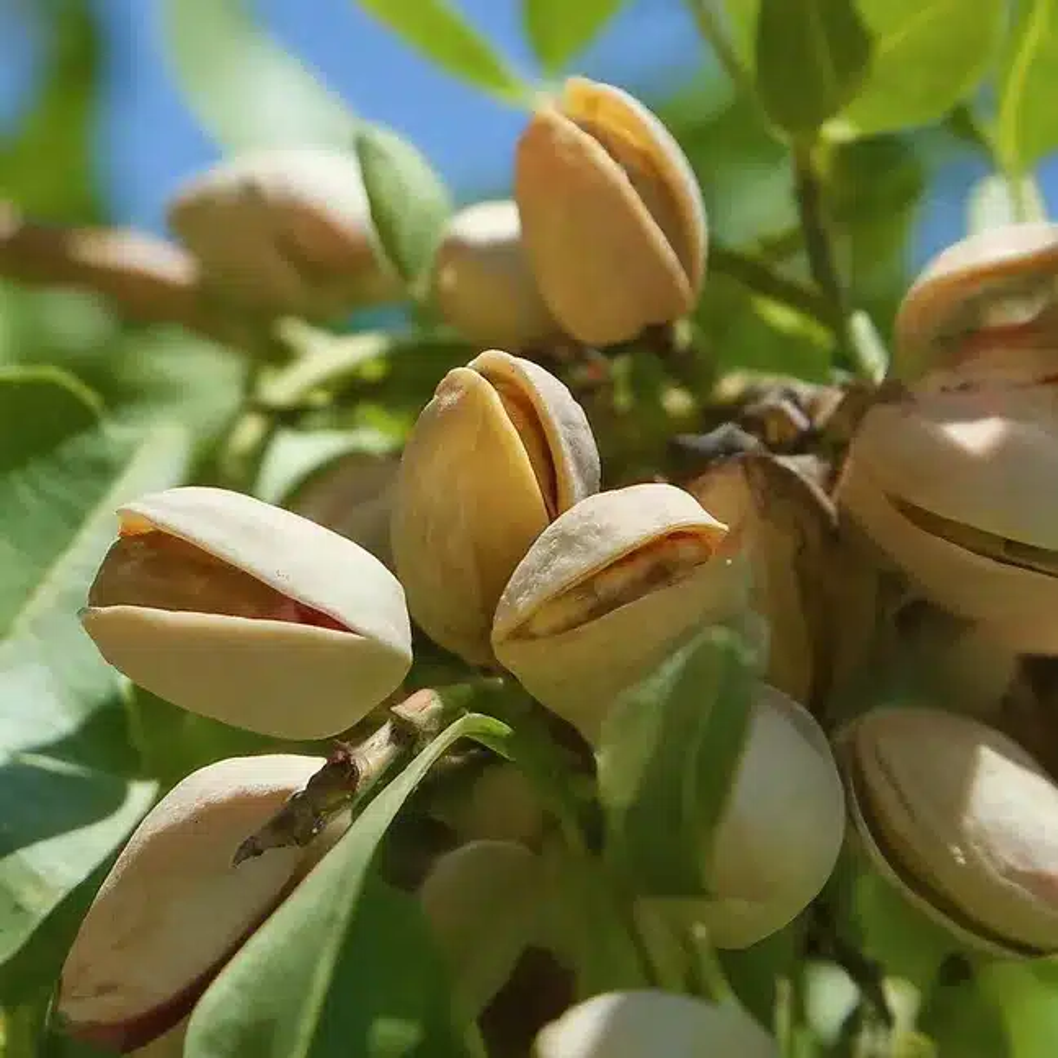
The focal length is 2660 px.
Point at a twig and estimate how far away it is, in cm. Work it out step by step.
Location: (348, 776)
Edges: (235, 866), (443, 699)
Size in the image = √((443 − 235)² + (866 − 699)²) = 267 px
True size ≈ 1.5 cm
Distance from the camera = focal length × true size ÷ size in the image = 2660 × 1.5 ÷ 267 = 14.9 cm
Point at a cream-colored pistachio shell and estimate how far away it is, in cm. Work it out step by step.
Location: (255, 647)
Edges: (98, 578), (408, 663)
Size in the image = √((408 − 98)² + (663 − 578)²) = 321 px
True size ≈ 2.0 cm
Distance from the camera = focal length × true size ÷ size in the image = 2660 × 2.0 ÷ 321 = 16.6 cm
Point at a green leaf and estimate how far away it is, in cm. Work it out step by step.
Location: (676, 761)
Edges: (640, 892), (712, 627)
Size in the image = √((712 − 640)² + (892 − 627)²) = 275 px
True size ≈ 1.5 cm
Distance from the camera = focal length × true size ÷ size in the image = 2660 × 1.5 ÷ 275 = 14.5 cm
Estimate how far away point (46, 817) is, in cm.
18.3
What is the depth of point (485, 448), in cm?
16.6
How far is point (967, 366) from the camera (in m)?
0.18
